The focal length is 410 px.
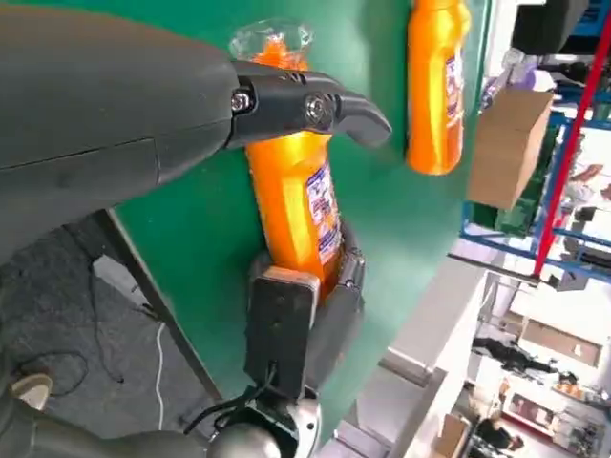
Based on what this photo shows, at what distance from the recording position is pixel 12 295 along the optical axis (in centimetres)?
93.9

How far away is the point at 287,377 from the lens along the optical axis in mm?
333

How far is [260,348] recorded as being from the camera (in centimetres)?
34.0

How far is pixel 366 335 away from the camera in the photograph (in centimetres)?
73.7

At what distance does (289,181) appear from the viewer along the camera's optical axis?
0.33 m

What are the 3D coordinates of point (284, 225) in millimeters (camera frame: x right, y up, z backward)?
(-19, 3, -351)

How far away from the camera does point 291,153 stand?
32.0 centimetres

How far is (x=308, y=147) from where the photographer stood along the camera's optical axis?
32.5 centimetres

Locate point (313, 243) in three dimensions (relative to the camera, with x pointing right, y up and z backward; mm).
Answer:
(7, -13, -367)

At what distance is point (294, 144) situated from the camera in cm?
31.6

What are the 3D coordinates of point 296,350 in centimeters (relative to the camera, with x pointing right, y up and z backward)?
(-0.8, -9.8, -33.0)

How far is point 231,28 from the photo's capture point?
0.995 ft
